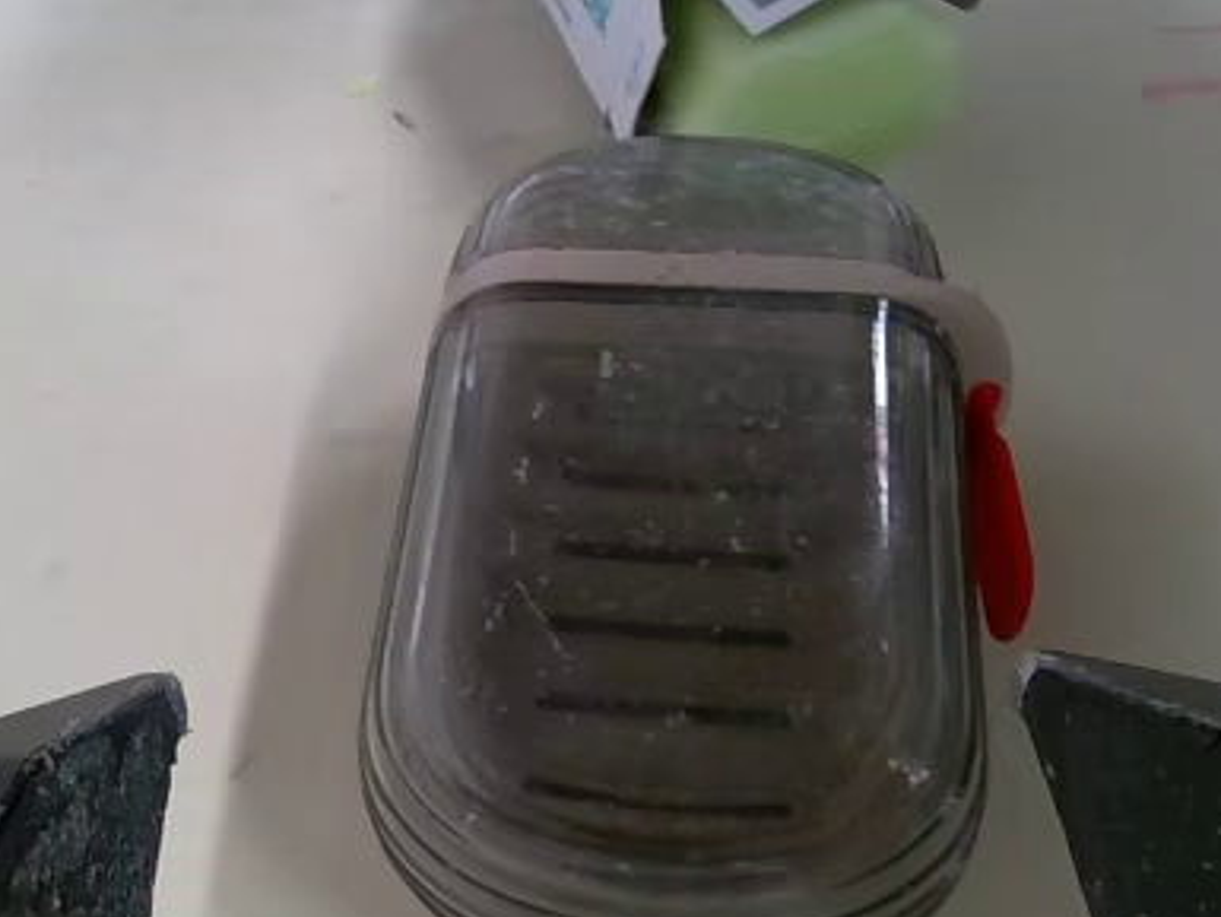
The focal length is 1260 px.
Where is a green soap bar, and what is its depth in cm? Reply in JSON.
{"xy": [851, 80], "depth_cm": 20.5}
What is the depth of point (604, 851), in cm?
11.4
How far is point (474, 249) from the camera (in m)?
0.159
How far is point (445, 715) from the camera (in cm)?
12.1
